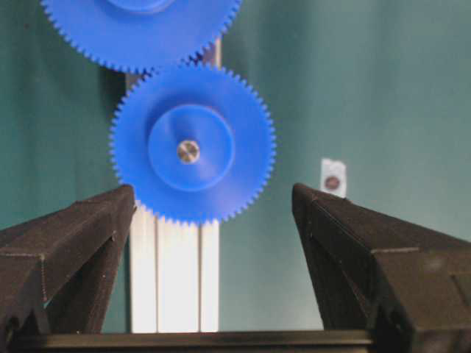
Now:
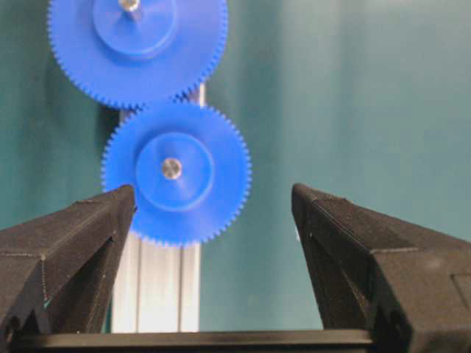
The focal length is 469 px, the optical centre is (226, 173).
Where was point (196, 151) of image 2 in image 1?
[214, 126]
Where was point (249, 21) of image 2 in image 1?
out of view
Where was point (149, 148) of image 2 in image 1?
[161, 123]
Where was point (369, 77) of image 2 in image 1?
[412, 20]
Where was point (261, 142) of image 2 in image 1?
[285, 99]
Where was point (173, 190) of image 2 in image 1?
[190, 172]
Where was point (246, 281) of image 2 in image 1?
[268, 247]
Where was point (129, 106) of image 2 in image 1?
[136, 71]
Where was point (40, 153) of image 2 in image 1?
[40, 115]
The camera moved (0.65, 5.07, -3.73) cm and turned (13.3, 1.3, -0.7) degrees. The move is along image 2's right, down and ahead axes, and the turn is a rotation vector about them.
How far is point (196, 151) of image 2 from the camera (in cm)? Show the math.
Same point in image 1: (214, 126)
Lens distortion: small
Without the rotation = (214, 126) rotated by (-13.3, -1.3, 0.7) degrees = (203, 235)
Parallax in y = 235 - 151 = 84 px
Pixels from centre = 235 - 173 = 62 px
Depth = (focal length · move down - pixels from centre · move ahead) / parallax = (469 · 5.07 - 62 · (-3.73)) / 84 = (2377.83 - (-231.26)) / 84 = 2609.09 / 84 = 31.1 cm
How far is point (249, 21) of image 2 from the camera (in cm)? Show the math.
Same point in image 1: out of view, so can't triangulate
Depth by eye ≈ 37.9 cm
